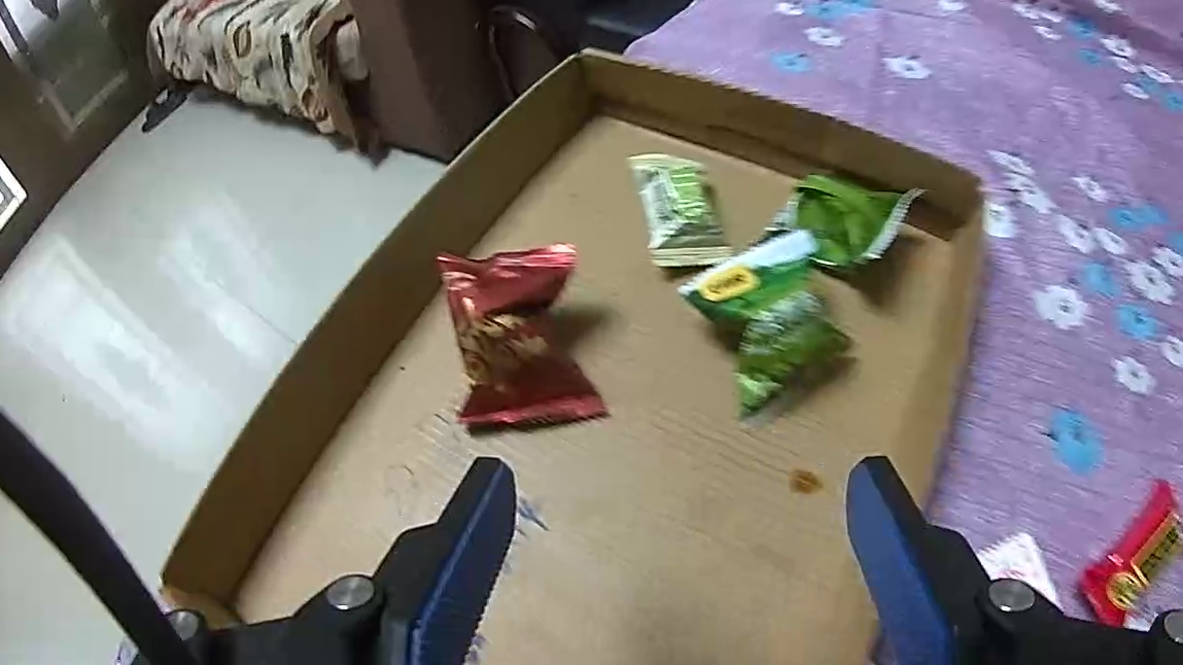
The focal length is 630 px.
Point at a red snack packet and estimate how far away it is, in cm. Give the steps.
Pixel: (498, 298)
Opposite edges: (510, 251), (534, 421)
Apparent size = sqrt((534 - 510)^2 + (421 - 251)^2) = 172 px
Physical size: about 6.0 cm
Depth = focal length * physical size / apparent size = 630 * 6.0 / 172 = 22.0 cm
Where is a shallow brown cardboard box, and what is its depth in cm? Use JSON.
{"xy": [675, 628], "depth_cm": 18.1}
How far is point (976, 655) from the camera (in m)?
0.065
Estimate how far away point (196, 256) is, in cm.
135.9
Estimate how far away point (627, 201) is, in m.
0.278
